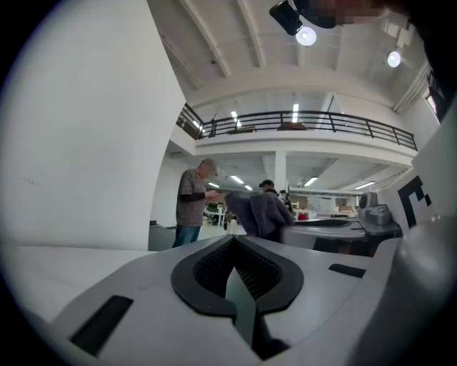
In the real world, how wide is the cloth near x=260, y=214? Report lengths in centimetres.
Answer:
5.3
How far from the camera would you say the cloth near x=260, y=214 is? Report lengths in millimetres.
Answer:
112
